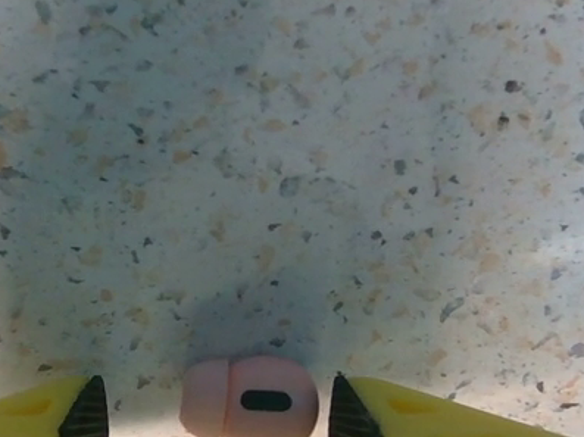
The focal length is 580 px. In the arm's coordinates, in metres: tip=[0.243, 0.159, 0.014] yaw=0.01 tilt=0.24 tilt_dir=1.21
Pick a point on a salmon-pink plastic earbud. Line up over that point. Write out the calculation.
Salmon-pink plastic earbud: pixel (252, 400)
Spot straight below the gripper: (218, 406)
Error right in the picture ≈ 0.005 m
Error up in the picture ≈ 0.004 m
Picture right, in the arm's axes = (cos(yaw), sin(yaw)) = (cos(0.01), sin(0.01)) = (1.000, 0.010)
Picture up, in the arm's axes = (-sin(yaw), cos(yaw)) = (-0.010, 1.000)
Move = error right × picture right + error up × picture up = 0.005 × (1.000, 0.010) + 0.004 × (-0.010, 1.000) = (0.005, 0.004) m
Goal = tip + move = (0.243, 0.159) + (0.005, 0.004) = (0.248, 0.163) m
Distance to move = √(0.005² + 0.004²) = 0.006 m
Lined up before the move (within 0.02 m)? 0.006 < 0.02, so yes
